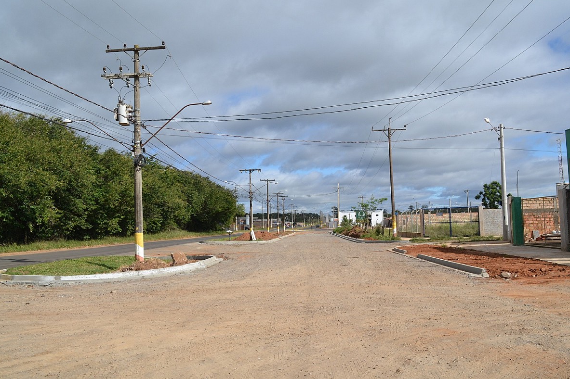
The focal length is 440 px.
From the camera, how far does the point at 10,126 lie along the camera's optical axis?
31.5 metres

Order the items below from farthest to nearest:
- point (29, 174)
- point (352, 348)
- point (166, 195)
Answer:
point (166, 195) → point (29, 174) → point (352, 348)

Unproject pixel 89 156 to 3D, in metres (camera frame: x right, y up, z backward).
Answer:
(-20.38, 3.48, -45.65)

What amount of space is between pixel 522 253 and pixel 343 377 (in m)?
18.7

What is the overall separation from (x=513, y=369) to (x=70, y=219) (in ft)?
134

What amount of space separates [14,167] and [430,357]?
3120 centimetres

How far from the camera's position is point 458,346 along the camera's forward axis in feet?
21.2

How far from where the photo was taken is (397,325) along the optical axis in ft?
25.7

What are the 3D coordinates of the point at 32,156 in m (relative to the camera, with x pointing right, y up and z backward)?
(-18.89, 2.46, -32.78)

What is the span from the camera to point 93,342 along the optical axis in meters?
7.06

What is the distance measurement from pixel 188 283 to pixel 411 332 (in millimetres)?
8967

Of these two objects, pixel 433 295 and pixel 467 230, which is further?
pixel 467 230

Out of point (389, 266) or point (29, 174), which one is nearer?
point (389, 266)

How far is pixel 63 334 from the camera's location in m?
7.65

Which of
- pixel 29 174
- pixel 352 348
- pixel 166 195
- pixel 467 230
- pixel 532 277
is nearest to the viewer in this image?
pixel 352 348

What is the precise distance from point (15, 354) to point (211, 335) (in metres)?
2.87

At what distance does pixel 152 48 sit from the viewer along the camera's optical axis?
20.9 metres

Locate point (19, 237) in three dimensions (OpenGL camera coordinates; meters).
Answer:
(-21.55, -3.94, -35.54)

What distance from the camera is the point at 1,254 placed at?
27981 mm

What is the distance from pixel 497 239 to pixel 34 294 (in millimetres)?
31141

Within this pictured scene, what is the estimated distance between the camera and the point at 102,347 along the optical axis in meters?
6.72

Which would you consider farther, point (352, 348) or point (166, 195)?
point (166, 195)

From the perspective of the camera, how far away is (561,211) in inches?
791
